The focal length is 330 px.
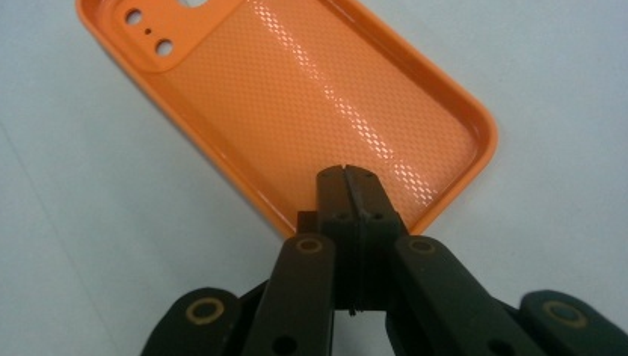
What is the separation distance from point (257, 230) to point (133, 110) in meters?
0.07

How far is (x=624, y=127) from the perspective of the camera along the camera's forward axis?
0.11 m

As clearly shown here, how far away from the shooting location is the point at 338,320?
0.11 meters

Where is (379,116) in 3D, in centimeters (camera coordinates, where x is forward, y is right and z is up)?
(11.7, 2.3, 2.2)

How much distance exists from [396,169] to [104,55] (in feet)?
0.41

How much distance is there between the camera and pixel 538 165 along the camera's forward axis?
11.0 cm

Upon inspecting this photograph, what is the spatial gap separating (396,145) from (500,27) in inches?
2.32

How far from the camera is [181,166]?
123 millimetres

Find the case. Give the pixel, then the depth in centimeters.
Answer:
(296,80), 12.2 centimeters

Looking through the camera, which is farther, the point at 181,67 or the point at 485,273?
the point at 181,67

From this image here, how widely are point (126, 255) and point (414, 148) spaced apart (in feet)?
0.36

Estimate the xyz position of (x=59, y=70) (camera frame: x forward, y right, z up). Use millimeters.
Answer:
(136, -106, 45)

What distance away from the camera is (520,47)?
4.61 inches

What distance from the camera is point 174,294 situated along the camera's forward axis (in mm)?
116

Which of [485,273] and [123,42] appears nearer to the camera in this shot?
[485,273]

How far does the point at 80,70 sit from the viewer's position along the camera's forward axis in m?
0.14

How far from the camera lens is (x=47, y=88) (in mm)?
135
